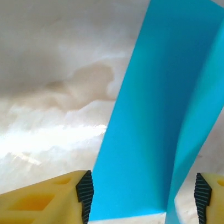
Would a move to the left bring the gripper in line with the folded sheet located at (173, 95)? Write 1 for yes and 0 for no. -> 0
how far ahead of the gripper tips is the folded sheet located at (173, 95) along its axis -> 8.3 centimeters.
